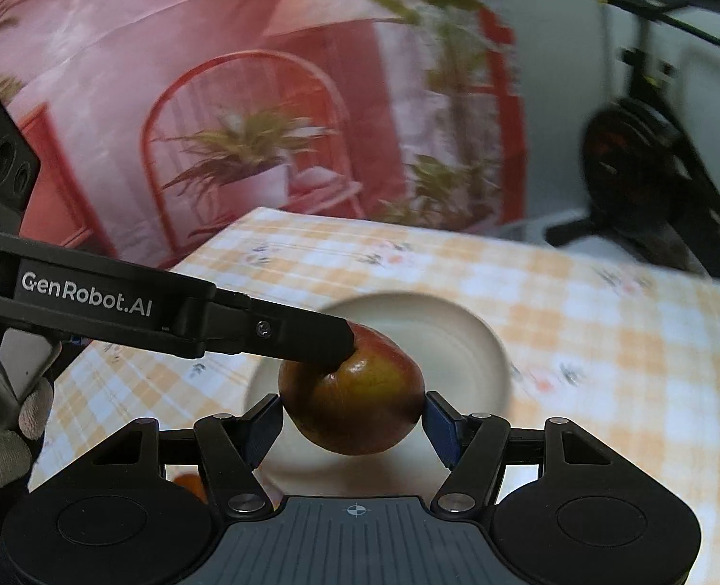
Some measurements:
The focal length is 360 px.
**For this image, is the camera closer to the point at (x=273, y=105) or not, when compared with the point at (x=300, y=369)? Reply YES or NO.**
NO

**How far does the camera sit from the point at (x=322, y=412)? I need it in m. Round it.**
around 0.12 metres

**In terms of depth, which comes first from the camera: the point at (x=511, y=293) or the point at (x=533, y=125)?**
the point at (x=511, y=293)

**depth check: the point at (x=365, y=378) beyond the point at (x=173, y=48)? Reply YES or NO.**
NO

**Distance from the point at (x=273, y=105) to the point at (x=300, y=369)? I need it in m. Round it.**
around 0.63 metres

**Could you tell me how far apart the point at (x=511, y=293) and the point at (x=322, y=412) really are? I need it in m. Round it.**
around 0.26 metres

